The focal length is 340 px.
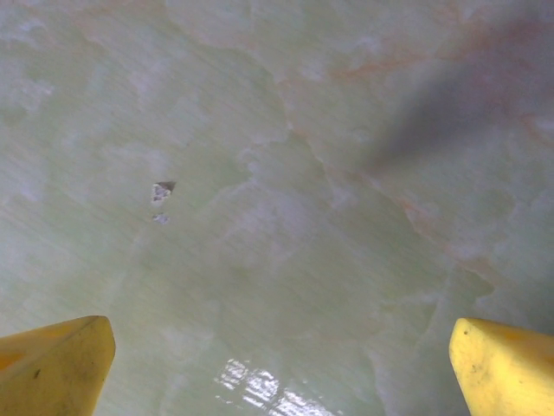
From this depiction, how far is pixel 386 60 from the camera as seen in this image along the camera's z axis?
4.67 inches

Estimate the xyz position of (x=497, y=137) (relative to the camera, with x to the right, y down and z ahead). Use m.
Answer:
(0.077, -0.025, 0.118)

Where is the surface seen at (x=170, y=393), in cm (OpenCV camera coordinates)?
(-3.7, 6.5, 11.9)

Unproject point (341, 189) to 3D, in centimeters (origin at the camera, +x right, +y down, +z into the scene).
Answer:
(2.2, -0.6, 11.8)

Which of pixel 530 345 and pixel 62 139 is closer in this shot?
pixel 530 345

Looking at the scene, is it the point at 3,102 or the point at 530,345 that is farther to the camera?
the point at 3,102

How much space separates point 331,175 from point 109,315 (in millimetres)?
92

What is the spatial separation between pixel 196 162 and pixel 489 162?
10.3 cm

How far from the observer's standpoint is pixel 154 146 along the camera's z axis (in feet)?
0.393

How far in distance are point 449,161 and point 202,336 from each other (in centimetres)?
10.6

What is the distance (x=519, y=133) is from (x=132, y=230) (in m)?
0.140

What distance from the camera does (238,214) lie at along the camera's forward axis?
0.119 metres

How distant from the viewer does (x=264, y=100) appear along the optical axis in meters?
0.119

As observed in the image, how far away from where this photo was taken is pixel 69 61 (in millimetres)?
121

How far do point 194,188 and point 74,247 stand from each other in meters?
0.048

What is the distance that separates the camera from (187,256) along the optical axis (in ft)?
0.391

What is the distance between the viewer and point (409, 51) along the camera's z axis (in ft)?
0.389

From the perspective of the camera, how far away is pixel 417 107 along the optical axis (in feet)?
0.388

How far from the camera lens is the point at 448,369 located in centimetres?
11.7

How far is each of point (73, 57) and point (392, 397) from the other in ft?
0.541
